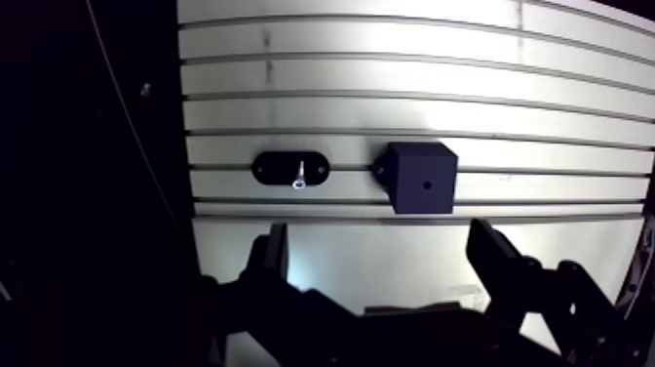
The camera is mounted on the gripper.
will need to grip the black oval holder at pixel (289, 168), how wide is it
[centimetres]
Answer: That'd be about 4.7 cm.
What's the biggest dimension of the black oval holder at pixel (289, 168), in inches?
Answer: Looks like 4.2 in.
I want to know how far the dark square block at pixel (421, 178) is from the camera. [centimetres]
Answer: Its depth is about 43.4 cm.
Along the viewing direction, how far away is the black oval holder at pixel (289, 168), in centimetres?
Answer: About 49.5 cm from the camera.
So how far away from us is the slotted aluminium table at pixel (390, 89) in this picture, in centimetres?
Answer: About 46.8 cm from the camera.
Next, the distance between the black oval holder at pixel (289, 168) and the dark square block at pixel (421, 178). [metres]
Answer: About 0.171 m apart.
